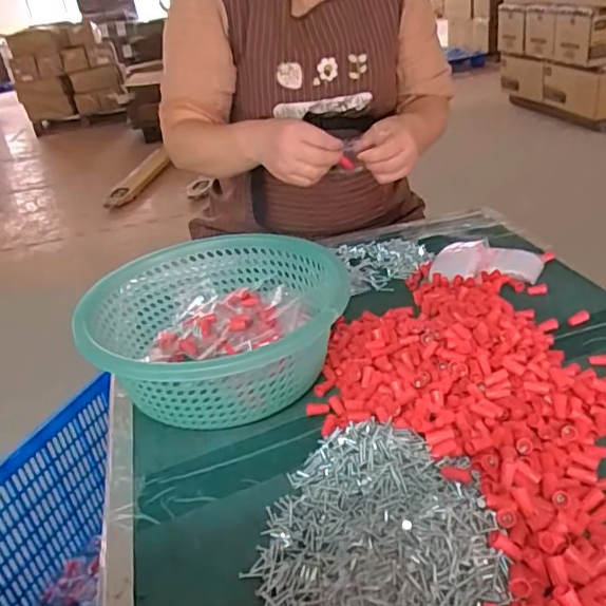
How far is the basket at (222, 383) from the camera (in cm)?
62.8
